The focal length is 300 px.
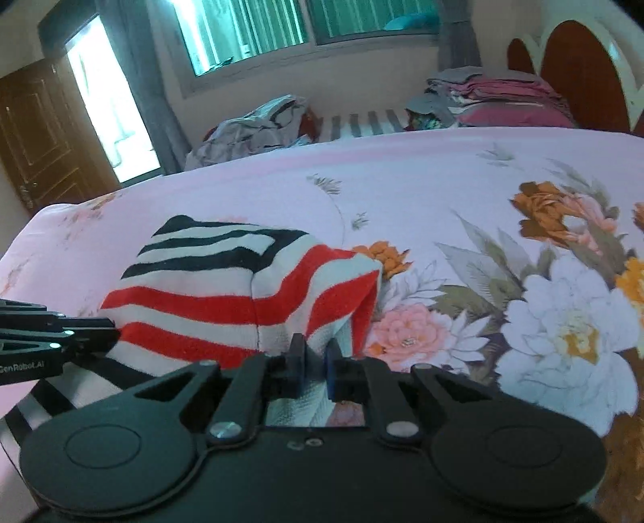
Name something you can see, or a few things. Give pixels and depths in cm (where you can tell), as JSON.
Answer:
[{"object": "wooden door", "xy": [40, 133]}, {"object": "bedspread", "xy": [442, 193], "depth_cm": 28.2}]

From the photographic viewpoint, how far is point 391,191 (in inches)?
12.02

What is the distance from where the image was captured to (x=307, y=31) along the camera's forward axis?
4.393 feet

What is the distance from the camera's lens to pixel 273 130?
1.258 metres

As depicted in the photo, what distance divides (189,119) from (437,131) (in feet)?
6.051

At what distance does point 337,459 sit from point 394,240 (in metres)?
0.222

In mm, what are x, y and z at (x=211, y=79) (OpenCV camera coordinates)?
(-661, -1244, 1509)

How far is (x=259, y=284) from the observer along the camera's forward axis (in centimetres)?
17.3

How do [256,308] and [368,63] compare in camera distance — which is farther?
[368,63]

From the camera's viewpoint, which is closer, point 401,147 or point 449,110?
point 401,147

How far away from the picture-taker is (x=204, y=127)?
1.710m

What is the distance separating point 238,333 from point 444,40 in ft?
6.115

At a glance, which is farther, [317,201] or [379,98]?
[379,98]

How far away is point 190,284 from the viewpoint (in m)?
0.184

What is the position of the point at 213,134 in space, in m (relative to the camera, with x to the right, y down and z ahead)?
(-0.478, -0.653, 1.221)

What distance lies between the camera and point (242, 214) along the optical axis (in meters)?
0.338

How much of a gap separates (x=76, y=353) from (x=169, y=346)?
0.077 m

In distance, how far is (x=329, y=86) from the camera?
1.495 m
